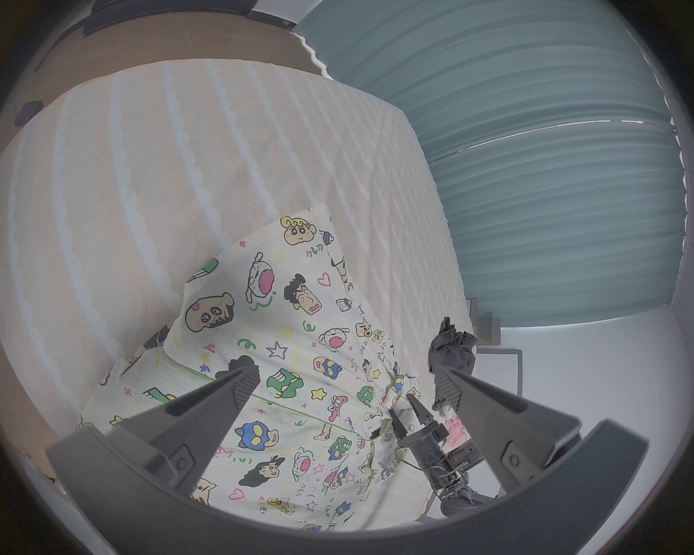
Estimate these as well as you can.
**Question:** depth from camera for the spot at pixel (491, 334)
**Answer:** 148.7 cm.

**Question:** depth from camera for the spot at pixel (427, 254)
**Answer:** 67.2 cm.

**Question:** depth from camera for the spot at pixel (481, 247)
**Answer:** 128.2 cm.

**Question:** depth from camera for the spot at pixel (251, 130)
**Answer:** 21.1 cm.

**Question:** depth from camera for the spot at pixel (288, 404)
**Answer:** 20.8 cm.

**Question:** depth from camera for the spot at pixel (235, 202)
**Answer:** 19.6 cm.

